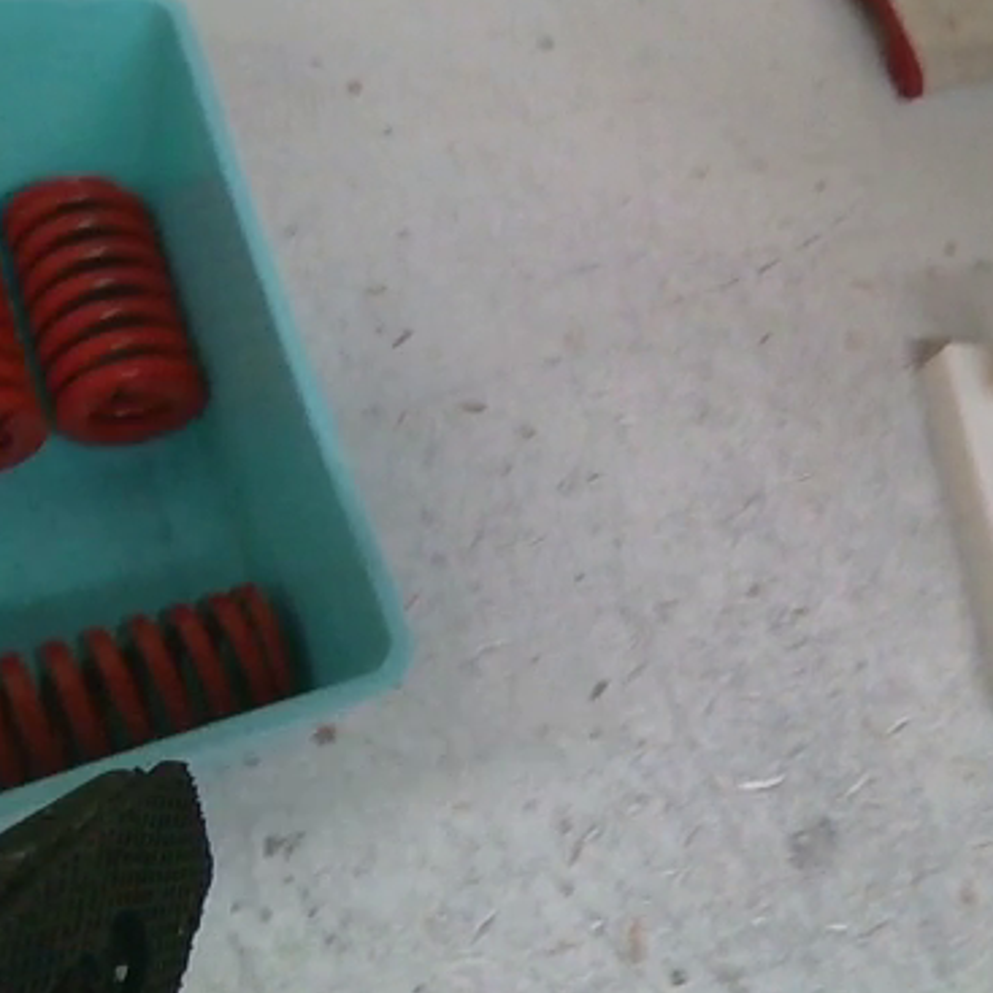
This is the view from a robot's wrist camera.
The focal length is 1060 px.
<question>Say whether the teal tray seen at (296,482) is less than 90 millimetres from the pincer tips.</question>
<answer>nope</answer>
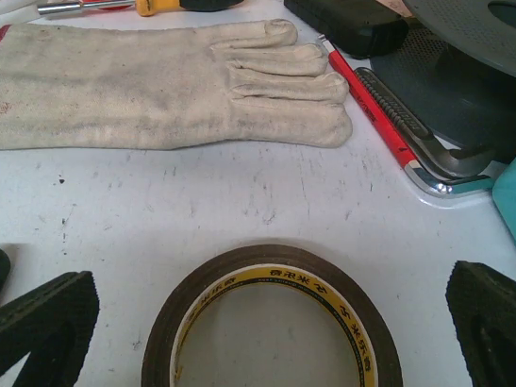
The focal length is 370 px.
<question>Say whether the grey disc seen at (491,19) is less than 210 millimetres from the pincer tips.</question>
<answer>nope</answer>
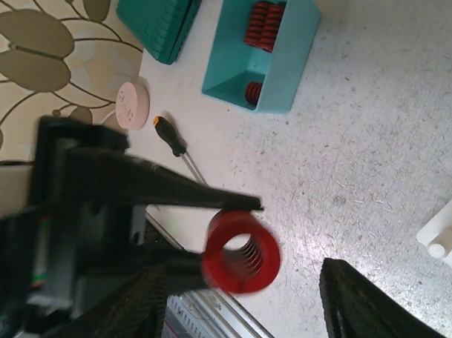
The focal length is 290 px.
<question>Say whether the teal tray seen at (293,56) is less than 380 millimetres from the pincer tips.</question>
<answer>yep</answer>
